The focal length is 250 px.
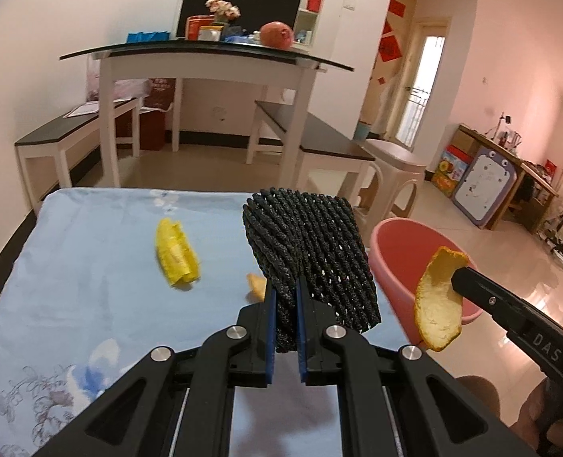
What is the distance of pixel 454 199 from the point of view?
2.017 meters

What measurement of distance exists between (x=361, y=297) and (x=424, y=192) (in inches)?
92.17

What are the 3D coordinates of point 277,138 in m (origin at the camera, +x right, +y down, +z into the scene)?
(-0.035, -0.707, 1.853)

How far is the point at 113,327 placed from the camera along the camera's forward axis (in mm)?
191

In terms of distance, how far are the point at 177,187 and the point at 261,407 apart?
131.7 cm

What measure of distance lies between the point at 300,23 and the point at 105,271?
197.8cm

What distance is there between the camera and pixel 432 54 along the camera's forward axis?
2111 millimetres

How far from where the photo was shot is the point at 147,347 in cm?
18.9

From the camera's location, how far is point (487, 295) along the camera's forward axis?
0.114 meters

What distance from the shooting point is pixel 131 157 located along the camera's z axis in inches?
57.00

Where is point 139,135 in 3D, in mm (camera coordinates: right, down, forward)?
(-1022, -662, 1468)

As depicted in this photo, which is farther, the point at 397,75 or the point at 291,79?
the point at 397,75

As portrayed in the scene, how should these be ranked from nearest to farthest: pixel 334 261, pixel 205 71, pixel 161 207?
pixel 334 261 → pixel 161 207 → pixel 205 71

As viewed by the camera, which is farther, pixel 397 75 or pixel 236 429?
pixel 397 75

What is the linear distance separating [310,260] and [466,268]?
11.6cm

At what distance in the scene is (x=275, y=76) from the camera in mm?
581

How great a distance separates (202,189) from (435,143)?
234.0cm

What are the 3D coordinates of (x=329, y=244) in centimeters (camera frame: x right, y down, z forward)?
(2.8, 0.9, 14.1)

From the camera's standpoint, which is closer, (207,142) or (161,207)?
(161,207)

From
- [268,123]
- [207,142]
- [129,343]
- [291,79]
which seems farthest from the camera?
[207,142]

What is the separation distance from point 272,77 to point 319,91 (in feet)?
4.266

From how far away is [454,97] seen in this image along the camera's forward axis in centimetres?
178.1

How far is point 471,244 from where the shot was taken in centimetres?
150.3
